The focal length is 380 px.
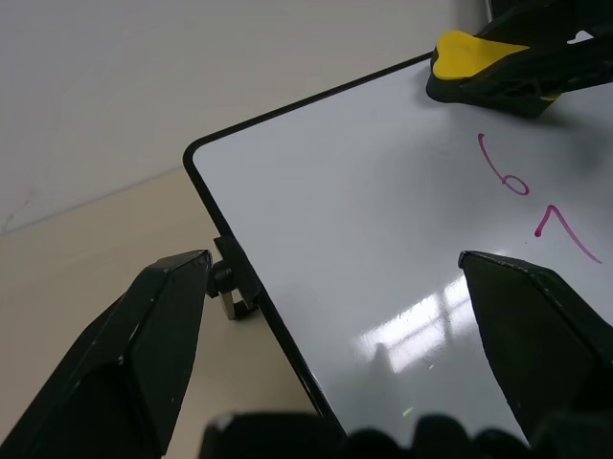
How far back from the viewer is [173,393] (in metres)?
0.075

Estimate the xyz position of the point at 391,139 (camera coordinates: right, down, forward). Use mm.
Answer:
(49, -53, 218)

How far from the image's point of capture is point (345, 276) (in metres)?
0.171

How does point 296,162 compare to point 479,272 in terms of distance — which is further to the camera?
point 296,162

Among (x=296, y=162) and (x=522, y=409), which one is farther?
(x=296, y=162)

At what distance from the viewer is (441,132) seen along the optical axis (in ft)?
0.731

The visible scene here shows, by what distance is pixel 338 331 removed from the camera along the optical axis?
0.157m

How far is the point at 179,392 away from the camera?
0.079 m

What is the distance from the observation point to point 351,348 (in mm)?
153

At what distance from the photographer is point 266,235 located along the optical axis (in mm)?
180

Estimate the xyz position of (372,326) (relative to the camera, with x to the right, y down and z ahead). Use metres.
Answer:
(0.027, 0.040, 0.158)

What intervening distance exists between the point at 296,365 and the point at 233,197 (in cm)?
8.7

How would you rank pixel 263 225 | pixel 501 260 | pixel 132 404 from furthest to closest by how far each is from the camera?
pixel 263 225, pixel 501 260, pixel 132 404

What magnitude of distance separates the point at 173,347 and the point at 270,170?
135 millimetres

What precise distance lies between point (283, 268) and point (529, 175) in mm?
147

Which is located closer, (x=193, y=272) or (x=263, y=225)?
(x=193, y=272)

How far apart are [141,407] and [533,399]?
0.242 feet

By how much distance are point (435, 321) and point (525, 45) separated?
160 mm

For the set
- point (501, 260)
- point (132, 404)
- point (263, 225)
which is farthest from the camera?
point (263, 225)

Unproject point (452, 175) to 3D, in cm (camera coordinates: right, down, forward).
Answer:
(8.0, -3.1, 20.8)

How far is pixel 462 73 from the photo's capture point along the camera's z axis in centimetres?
20.9

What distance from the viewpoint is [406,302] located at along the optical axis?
0.542 feet
